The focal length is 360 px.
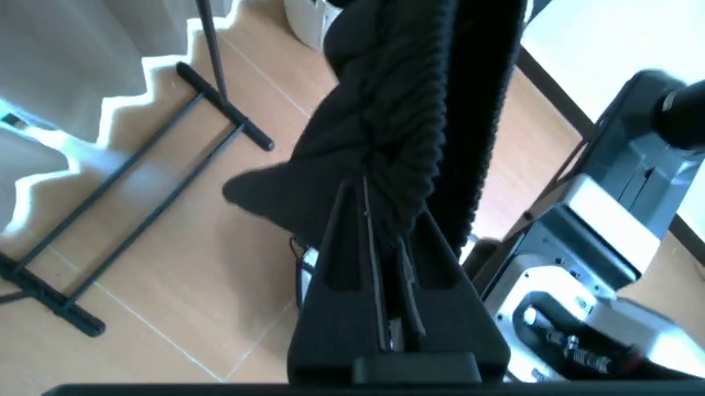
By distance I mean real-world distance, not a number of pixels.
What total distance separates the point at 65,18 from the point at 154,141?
46.7cm

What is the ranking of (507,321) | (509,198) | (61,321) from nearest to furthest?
(507,321) < (61,321) < (509,198)

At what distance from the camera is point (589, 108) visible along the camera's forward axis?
142.7cm

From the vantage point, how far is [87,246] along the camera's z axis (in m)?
1.073

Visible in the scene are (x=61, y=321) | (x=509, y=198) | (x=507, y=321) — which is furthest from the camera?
(x=509, y=198)

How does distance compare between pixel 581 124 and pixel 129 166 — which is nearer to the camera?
pixel 129 166

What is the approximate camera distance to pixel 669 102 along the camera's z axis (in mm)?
467

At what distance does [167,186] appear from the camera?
114.5cm

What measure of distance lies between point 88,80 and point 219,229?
54.4cm

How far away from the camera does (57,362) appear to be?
1.027m

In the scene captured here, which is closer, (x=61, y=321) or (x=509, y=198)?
(x=61, y=321)

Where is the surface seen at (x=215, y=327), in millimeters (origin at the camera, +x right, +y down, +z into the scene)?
(-424, 402, 1130)

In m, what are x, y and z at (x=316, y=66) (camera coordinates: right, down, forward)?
(-0.120, -0.490, 1.307)

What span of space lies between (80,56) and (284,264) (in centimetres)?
78.7

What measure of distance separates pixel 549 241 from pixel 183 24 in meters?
1.165

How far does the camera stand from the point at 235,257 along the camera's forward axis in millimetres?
1168

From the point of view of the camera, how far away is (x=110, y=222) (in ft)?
3.594

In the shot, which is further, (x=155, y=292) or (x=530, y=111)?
(x=530, y=111)

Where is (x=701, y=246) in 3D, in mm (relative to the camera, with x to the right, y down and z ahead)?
(1565, 207, 1583)

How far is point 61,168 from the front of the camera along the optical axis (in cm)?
105.0

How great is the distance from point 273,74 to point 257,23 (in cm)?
19.5

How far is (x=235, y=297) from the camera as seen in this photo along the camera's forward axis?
1.154 m

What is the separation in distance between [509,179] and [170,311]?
4.348 feet
